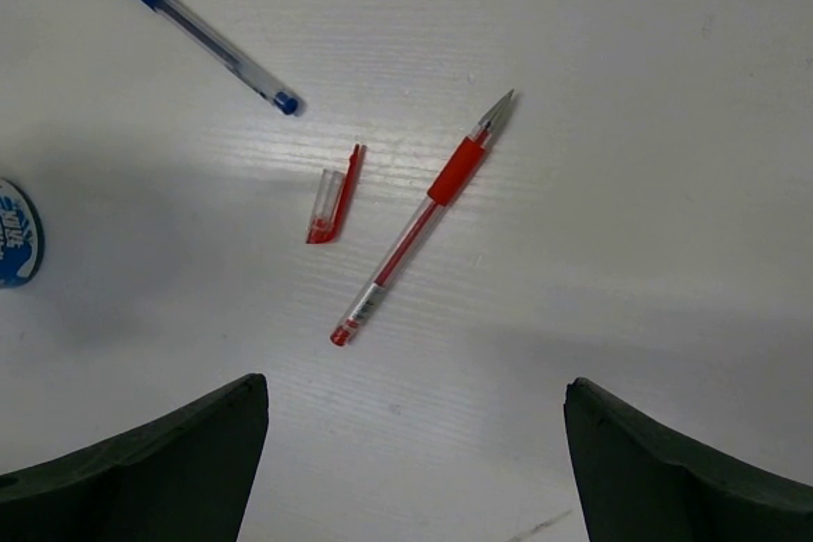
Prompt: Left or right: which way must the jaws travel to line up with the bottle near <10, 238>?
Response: left

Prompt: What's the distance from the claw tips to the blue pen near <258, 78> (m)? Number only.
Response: 0.179

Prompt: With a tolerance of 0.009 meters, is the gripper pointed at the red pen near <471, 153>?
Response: Nope.

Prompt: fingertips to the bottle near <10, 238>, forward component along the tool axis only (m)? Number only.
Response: 0.139

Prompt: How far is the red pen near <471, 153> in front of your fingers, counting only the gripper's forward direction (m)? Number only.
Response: 0.115

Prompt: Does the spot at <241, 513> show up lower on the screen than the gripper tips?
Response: Yep.

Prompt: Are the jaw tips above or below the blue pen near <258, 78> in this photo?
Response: Below.

